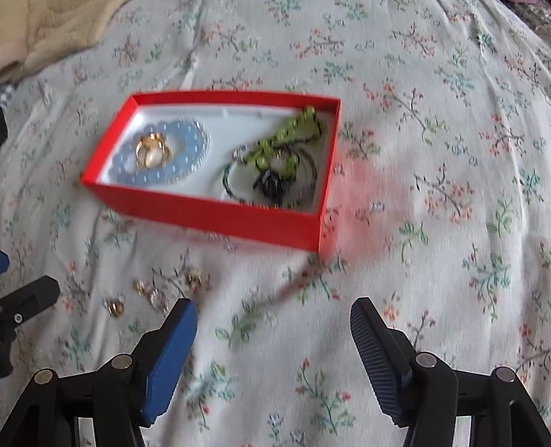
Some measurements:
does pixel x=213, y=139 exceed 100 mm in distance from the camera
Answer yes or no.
Yes

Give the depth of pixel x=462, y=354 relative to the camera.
About 175 mm

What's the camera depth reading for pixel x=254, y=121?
About 240 mm

